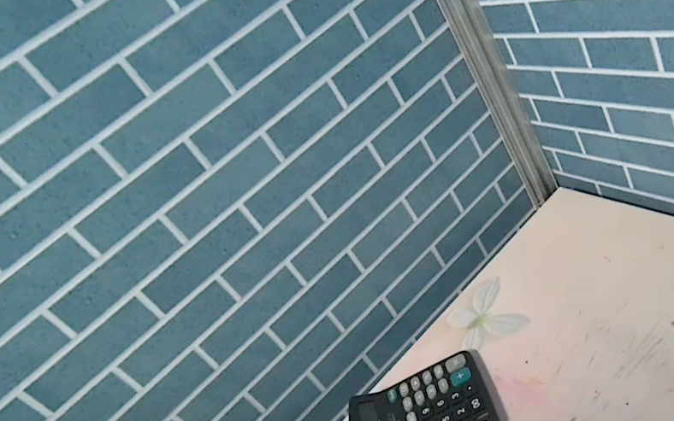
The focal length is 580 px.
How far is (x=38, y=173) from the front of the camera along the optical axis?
580 mm

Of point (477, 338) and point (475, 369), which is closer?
point (475, 369)

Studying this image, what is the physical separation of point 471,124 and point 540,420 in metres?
0.378

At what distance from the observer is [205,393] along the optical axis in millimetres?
679

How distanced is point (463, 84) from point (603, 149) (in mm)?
195

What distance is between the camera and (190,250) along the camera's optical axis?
642 millimetres

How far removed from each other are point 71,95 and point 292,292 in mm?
281

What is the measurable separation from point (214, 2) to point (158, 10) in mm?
50

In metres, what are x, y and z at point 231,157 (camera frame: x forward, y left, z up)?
(0.640, 0.099, 0.048)

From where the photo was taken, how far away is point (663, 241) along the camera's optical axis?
0.581 m

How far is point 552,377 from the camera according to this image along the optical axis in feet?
1.788

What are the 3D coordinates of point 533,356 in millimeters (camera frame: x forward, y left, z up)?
(580, -211, -147)

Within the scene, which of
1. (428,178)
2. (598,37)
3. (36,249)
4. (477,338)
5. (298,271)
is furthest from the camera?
(428,178)

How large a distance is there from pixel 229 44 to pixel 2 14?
0.174 metres

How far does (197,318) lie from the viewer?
65.8cm

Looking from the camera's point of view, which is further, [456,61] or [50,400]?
[456,61]

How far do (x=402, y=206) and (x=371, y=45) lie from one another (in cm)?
18.6

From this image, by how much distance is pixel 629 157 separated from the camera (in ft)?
2.047

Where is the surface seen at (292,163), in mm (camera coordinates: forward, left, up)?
(667, 40, 45)

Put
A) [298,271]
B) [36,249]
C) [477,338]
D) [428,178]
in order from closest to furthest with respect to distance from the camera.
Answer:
[36,249] → [477,338] → [298,271] → [428,178]

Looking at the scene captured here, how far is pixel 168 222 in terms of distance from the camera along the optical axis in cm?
62.9

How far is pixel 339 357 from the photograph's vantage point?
739mm

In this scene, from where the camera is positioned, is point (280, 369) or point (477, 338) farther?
point (280, 369)
